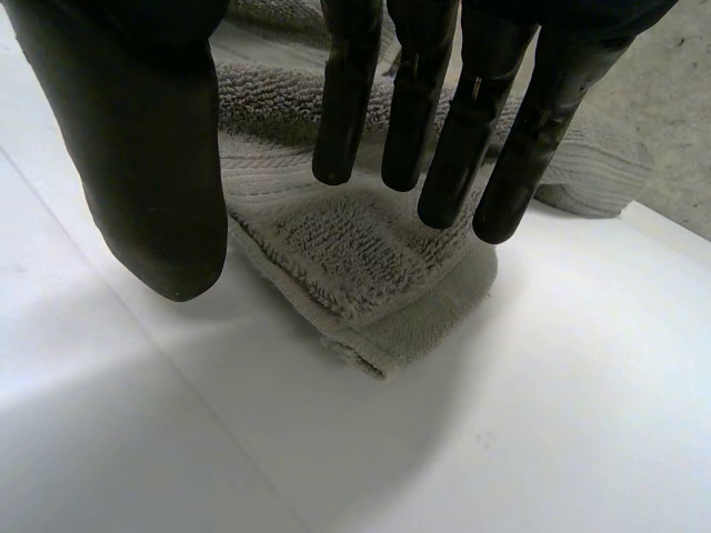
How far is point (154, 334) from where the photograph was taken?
0.09 meters

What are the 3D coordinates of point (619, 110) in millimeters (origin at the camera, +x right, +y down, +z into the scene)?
(299, -170, 485)

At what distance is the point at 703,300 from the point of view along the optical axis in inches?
9.59

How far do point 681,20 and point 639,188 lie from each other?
0.24 metres

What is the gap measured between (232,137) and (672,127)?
48.8 cm

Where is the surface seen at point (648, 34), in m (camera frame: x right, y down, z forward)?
(0.311, -0.239, 0.454)

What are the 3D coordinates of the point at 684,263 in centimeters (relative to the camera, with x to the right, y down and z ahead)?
(23.3, 0.1, 30.3)

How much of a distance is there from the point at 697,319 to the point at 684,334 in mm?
33

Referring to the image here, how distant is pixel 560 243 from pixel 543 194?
68mm

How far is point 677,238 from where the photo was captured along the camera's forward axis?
0.39 m

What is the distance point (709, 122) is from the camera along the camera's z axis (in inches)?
17.35

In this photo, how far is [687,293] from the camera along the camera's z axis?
0.24 meters

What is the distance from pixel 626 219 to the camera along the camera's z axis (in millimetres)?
365

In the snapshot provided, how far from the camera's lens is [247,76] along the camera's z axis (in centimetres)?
17.2

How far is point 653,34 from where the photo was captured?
0.45 m

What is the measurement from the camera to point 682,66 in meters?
0.44
